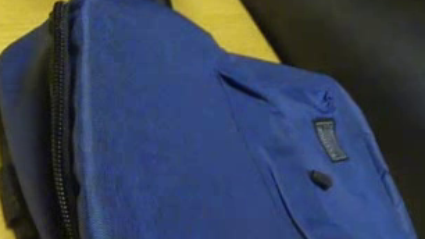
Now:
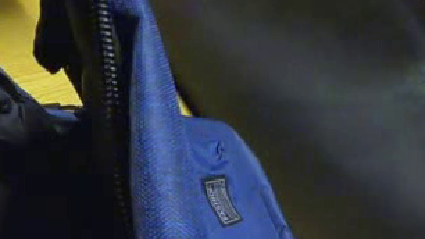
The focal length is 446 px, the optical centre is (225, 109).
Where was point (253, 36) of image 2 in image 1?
[357, 12]
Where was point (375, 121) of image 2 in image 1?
out of view
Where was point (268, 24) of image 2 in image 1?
[371, 1]
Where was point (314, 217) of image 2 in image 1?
[406, 183]
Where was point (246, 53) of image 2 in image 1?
[351, 27]
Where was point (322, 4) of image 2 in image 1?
out of view
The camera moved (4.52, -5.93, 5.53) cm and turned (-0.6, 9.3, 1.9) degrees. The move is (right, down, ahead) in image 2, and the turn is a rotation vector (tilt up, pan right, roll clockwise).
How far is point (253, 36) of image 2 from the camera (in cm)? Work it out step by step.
Match in image 1: (357, 12)
Lens distortion: too large to triangulate
Estimated depth ≈ 54.3 cm
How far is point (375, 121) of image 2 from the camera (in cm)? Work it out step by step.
Match in image 1: out of view, so can't triangulate
Estimated depth ≈ 53.5 cm
